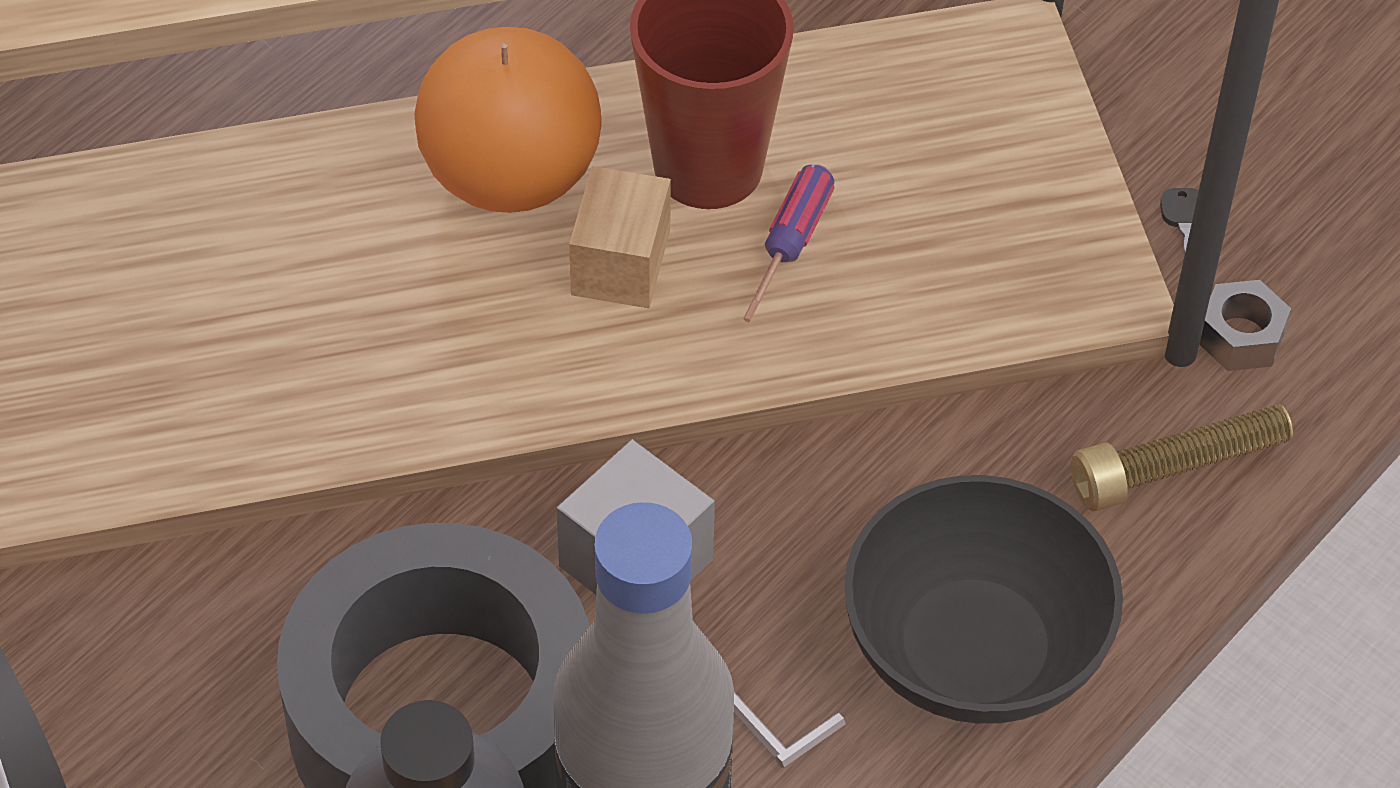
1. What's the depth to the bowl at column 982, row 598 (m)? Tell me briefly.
Depth: 1.26 m.
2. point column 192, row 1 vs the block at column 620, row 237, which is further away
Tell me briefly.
The block at column 620, row 237 is farther.
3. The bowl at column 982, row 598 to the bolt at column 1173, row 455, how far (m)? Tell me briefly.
Straight line: 0.10 m.
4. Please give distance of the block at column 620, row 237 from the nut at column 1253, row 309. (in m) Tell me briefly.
Somewhere around 0.26 m.
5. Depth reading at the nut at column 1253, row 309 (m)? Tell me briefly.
Looks like 1.34 m.
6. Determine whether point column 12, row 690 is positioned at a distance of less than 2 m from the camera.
Yes.
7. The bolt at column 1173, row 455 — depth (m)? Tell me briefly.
It's 1.28 m away.
